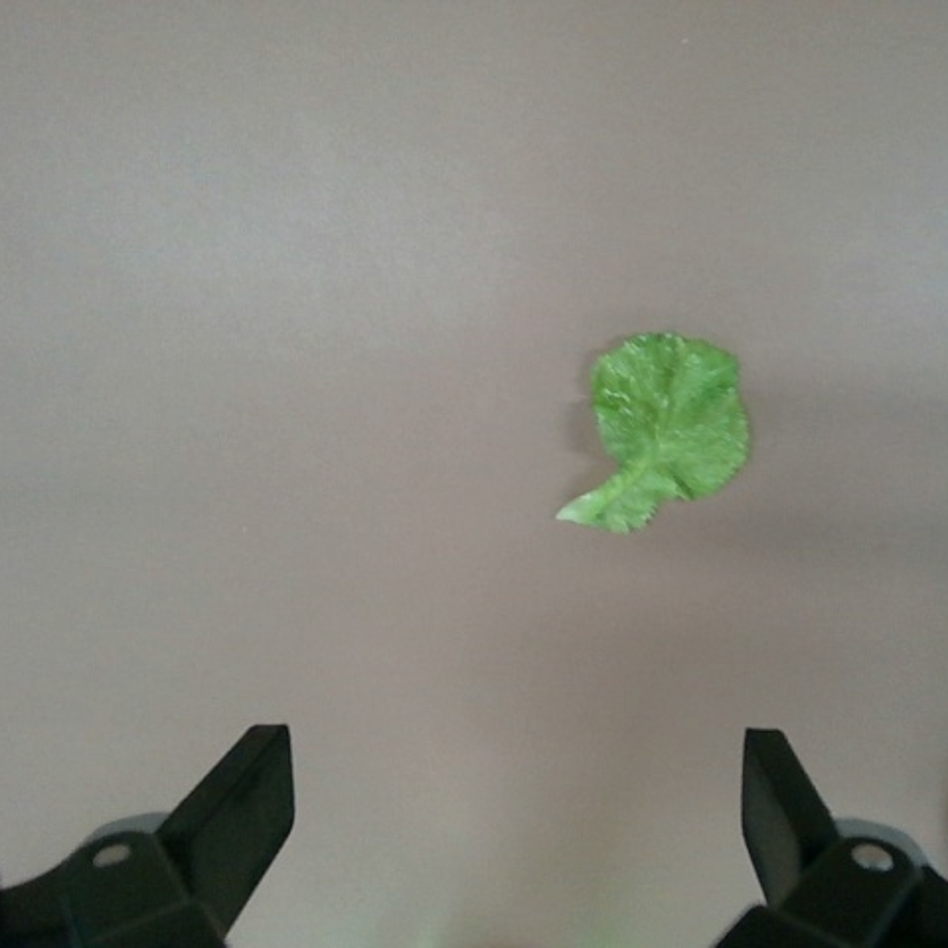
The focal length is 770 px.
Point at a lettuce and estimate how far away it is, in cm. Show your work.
Pixel: (670, 429)
Edge pixels: (643, 526), (685, 337)
Span in the image = √((685 − 643)² + (526 − 337)²) = 194 px
Actual span ≈ 14.4 cm
Distance from the camera = focal length × actual span / span in the image = 770 × 14.4 / 194 = 57.2 cm
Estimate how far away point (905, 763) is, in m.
0.640
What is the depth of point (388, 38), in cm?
51.1
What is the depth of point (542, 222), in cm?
53.8
